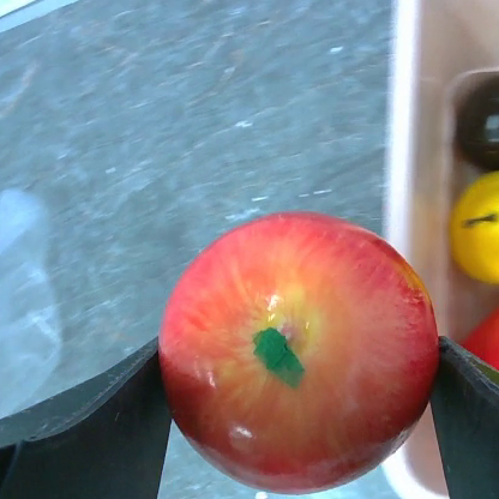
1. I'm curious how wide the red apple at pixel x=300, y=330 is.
7.3 centimeters
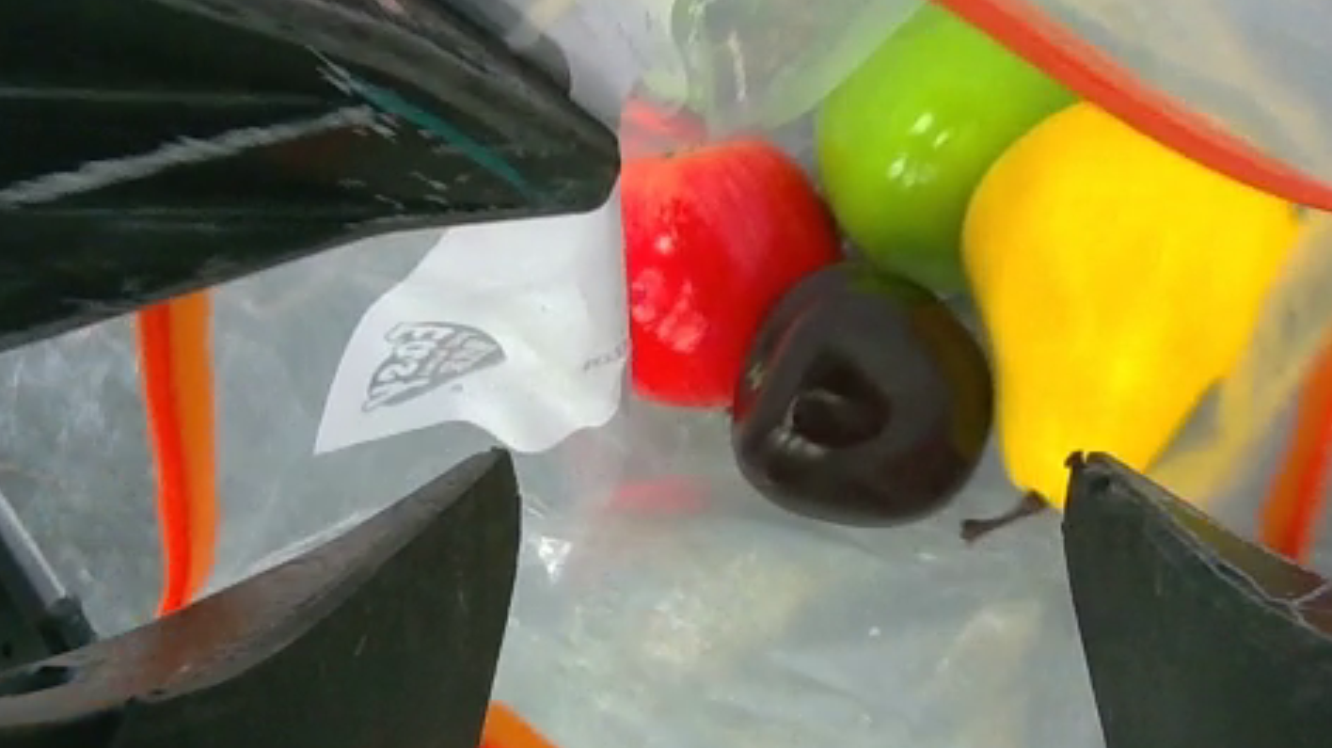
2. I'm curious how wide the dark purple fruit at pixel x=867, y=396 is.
5.9 centimeters
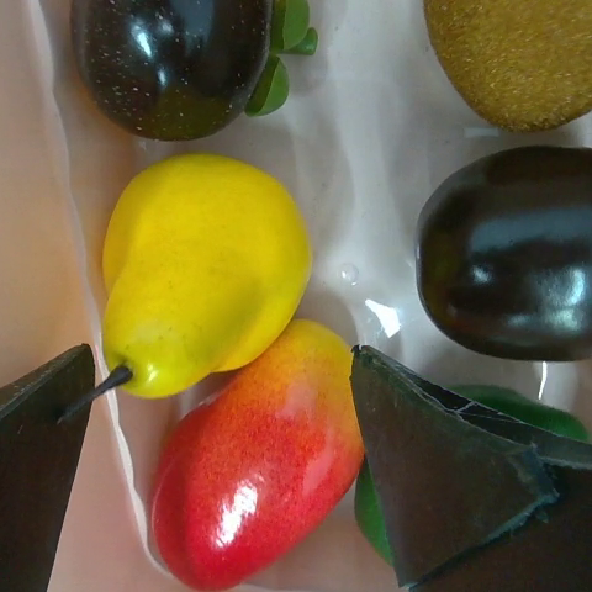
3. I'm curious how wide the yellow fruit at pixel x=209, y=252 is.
6.5 centimeters
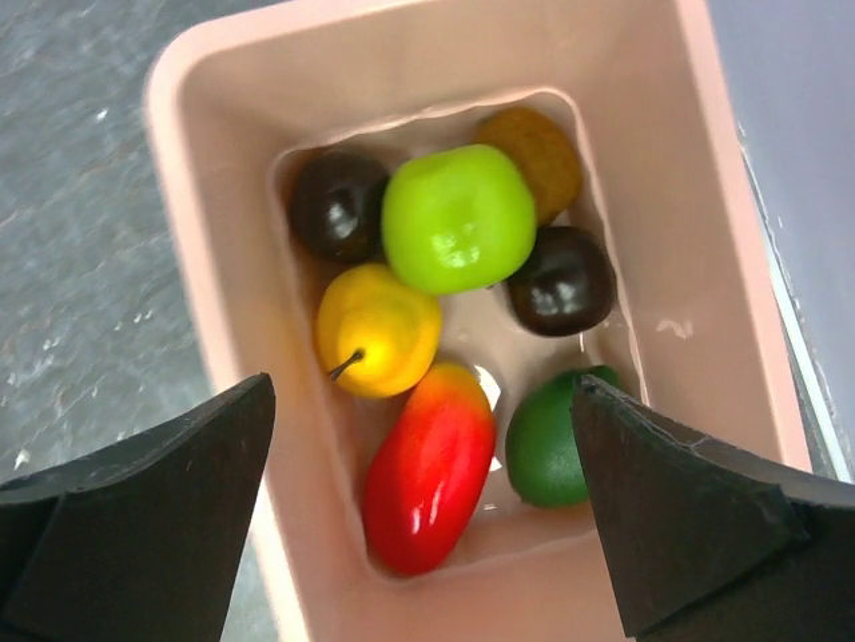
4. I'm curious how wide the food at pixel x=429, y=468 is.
5.9 centimeters
